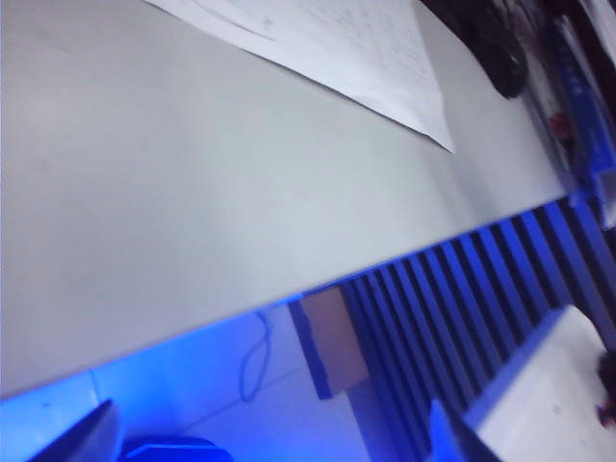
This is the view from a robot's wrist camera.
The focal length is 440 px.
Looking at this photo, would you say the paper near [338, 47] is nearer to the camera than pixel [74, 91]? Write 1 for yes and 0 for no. 0
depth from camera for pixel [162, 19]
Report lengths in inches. 7.8 in
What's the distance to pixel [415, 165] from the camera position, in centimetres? 32.2 cm
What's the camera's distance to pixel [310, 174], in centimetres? 23.2 cm
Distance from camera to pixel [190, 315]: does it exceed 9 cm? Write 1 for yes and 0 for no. 1
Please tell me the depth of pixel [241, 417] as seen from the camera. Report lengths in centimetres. 94.2 cm
